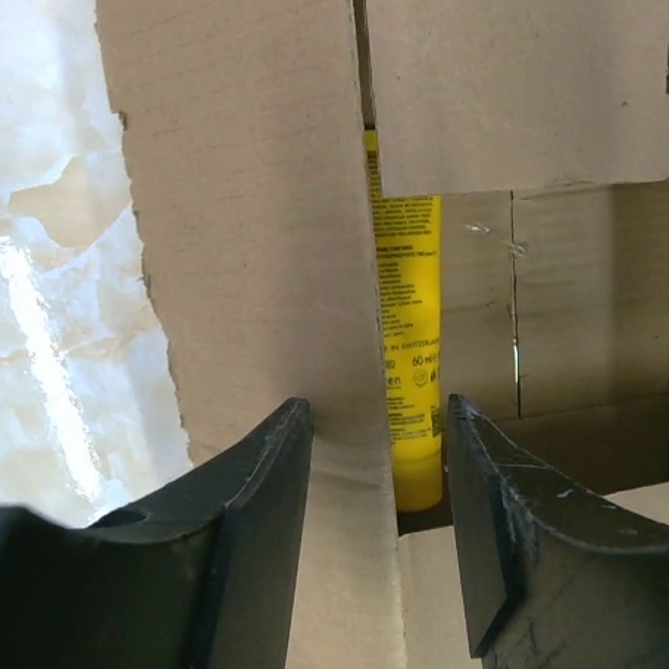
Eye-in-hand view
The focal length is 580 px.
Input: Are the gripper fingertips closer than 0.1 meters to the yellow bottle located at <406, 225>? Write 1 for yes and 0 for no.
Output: 1
